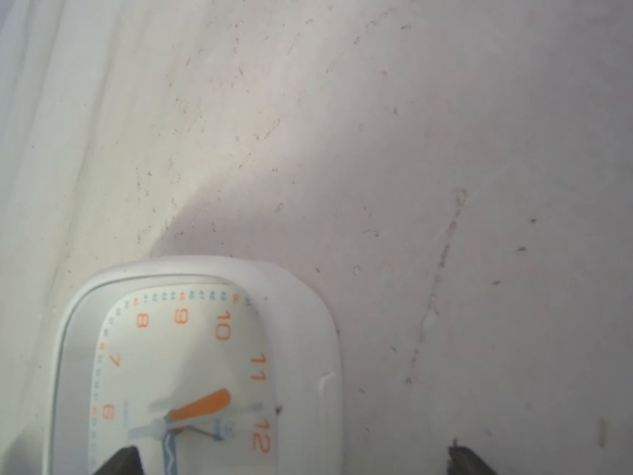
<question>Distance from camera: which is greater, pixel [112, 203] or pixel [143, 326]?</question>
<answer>pixel [112, 203]</answer>
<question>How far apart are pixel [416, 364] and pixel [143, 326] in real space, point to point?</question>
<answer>3.5 inches</answer>
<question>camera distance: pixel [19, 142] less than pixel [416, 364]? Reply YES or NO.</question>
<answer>NO</answer>
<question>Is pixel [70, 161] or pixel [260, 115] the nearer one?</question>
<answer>pixel [260, 115]</answer>
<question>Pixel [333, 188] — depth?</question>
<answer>5.1 inches</answer>
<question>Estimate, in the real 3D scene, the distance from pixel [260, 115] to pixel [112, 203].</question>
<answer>4.1 inches</answer>
